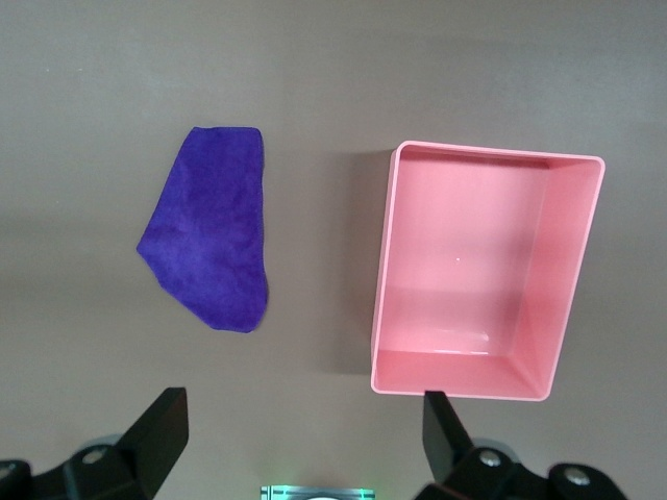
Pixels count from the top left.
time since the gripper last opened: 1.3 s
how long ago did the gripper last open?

1.3 s ago

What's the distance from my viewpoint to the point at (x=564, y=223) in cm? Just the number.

51.1

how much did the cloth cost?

can't tell from the photo

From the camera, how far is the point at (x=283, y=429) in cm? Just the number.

65.5

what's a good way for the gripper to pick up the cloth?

pinch a bit of the fabric between the fingers and lift it slowly.

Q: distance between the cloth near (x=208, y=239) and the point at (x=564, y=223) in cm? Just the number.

47.3

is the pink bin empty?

yes, it's empty

